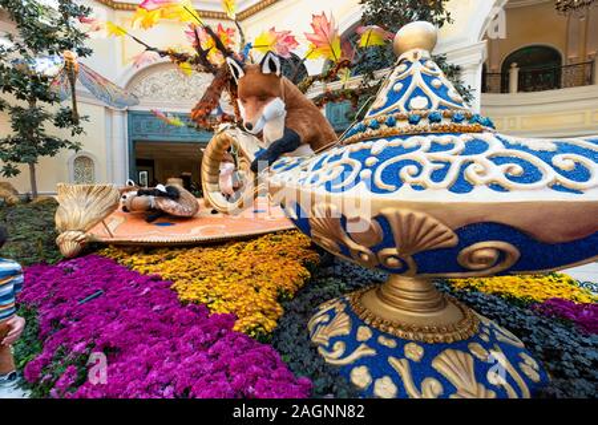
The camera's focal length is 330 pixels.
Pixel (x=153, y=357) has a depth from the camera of 269.5 centimeters.
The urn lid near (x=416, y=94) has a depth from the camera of 267.3 centimeters.
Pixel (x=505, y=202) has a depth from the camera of 181.1 centimeters.
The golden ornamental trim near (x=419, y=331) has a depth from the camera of 267.1 centimeters.
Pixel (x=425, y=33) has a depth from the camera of 287.3 centimeters.
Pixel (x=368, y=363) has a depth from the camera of 257.7 centimeters.
